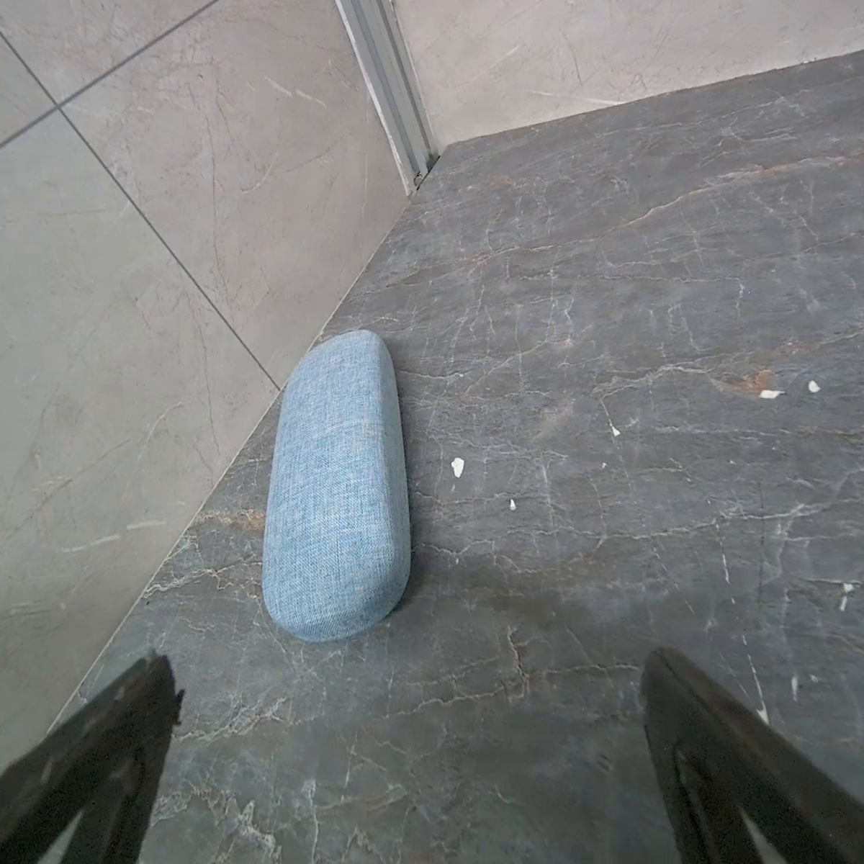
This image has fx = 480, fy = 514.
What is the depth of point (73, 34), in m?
0.275
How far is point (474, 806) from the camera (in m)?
0.149
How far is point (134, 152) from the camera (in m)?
0.306
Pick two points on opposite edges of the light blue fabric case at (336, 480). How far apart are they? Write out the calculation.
Physical size: about 15.2 cm
Edges: (336, 335), (336, 640)
Apparent size = 640 - 335 = 305 px
